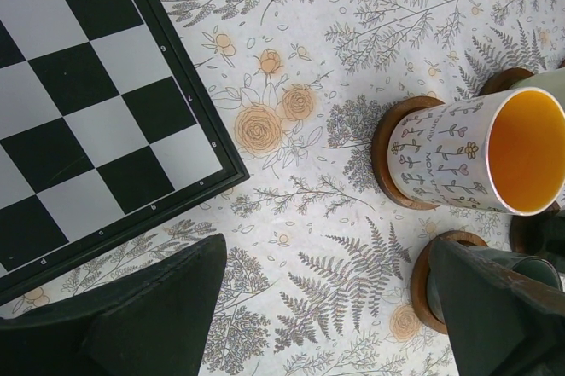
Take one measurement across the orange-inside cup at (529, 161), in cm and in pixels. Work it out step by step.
Actual size ≈ 8.5 cm
Opposite edges: (529, 89), (529, 213)
Apparent size = 213 − 89 = 124 px
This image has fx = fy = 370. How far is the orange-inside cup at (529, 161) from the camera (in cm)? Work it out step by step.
Distance = focal length × actual size ÷ apparent size = 370 × 8.5 ÷ 124 = 25.4 cm
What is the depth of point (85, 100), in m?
0.228
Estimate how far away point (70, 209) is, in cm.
23.0
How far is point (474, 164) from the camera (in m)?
0.239
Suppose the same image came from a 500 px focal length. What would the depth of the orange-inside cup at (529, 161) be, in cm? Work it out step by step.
Distance = focal length × actual size ÷ apparent size = 500 × 8.5 ÷ 124 = 34.3 cm
